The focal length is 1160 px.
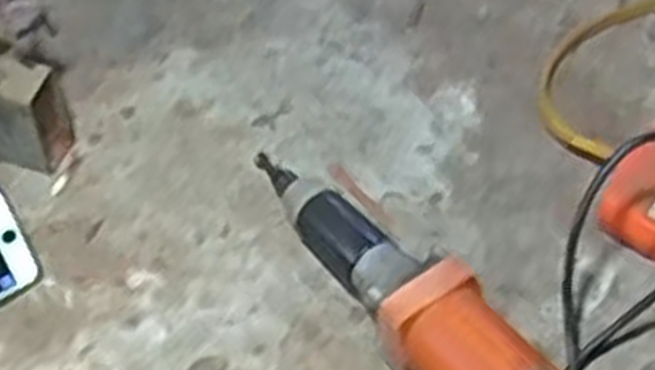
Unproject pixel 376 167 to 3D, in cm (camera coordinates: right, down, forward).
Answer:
(3.8, -1.3, 89.1)

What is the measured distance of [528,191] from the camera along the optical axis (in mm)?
866

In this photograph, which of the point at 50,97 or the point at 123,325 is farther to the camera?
the point at 50,97

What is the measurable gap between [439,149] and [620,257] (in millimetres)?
160

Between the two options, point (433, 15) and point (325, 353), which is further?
point (433, 15)

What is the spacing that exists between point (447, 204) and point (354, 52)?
18.1 cm

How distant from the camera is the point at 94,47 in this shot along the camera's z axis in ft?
3.19

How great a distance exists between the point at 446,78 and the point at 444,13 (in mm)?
76

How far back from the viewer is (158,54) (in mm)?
976

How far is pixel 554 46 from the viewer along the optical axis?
944 mm

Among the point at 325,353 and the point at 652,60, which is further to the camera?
the point at 652,60

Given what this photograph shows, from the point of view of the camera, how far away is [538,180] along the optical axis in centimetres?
87.8

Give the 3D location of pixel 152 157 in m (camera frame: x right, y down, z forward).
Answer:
(-0.135, -0.021, 0.897)

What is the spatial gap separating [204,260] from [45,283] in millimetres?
112

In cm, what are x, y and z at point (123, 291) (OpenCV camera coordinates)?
(-14.2, 7.4, 80.7)

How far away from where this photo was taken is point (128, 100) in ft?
3.13

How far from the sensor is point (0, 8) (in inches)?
33.04

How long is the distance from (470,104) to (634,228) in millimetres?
175

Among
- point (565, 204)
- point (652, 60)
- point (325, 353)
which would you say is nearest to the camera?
point (325, 353)

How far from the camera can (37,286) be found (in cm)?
81.4

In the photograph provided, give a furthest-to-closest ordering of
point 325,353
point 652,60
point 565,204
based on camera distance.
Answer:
point 652,60
point 565,204
point 325,353

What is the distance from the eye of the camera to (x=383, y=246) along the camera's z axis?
775mm

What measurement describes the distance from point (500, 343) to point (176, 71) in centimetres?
40.2
